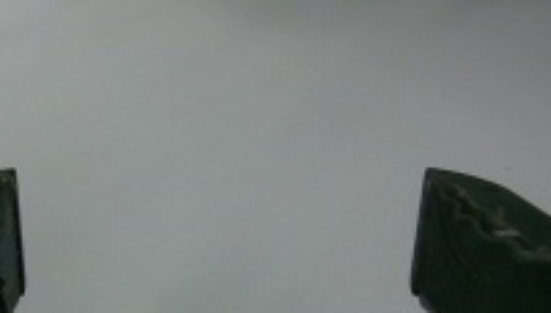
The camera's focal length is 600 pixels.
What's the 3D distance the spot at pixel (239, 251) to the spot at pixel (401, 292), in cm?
Best guess: 5.6cm.
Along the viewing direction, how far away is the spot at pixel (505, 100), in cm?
Somewhere near 29.5cm.
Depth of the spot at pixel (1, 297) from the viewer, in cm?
It's roughly 8.3cm from the lens.
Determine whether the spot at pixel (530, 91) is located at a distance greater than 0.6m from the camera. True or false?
False
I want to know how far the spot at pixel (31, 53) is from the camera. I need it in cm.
Roughly 26.3cm.
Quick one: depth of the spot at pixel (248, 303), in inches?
Maybe 7.8in.
